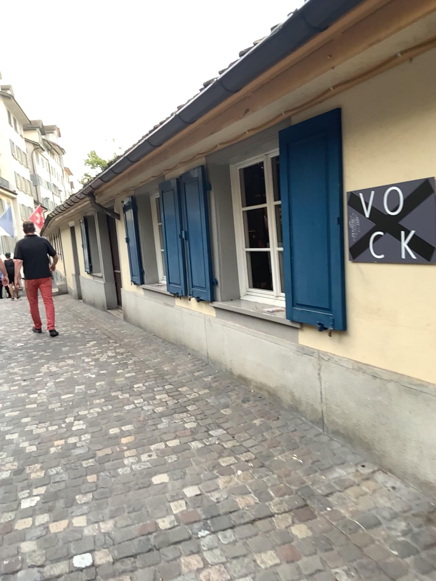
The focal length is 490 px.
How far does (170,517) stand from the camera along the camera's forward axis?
7.73ft

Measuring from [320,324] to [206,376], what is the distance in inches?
69.0

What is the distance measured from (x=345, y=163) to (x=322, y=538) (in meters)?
1.88

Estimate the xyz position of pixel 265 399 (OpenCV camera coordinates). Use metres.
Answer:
(0.36, 0.85, 3.73)

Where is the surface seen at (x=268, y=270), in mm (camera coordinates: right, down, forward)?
(460, -175, 4543)

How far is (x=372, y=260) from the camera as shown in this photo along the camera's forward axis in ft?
8.35

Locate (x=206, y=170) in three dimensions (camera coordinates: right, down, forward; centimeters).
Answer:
(-11, -108, 442)

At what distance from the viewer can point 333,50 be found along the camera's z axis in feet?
7.09

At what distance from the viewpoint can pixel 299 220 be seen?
306 centimetres

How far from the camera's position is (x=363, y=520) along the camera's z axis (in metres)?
2.25

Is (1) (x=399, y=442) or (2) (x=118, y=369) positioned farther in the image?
(2) (x=118, y=369)

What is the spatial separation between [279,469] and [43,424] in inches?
74.8

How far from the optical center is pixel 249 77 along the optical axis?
2.58 m

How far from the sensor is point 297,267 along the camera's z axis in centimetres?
313

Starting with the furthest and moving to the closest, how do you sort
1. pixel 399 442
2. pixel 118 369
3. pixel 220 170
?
pixel 118 369 > pixel 220 170 > pixel 399 442

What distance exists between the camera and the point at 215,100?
3.06 metres

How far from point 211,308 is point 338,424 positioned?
188cm

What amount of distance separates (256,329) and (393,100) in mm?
2043

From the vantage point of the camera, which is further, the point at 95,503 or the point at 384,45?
the point at 95,503

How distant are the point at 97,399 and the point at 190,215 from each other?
1917 mm

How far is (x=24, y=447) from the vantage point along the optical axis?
3.27m

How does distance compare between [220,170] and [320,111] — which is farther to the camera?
[220,170]

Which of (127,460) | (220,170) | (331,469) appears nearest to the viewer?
(331,469)
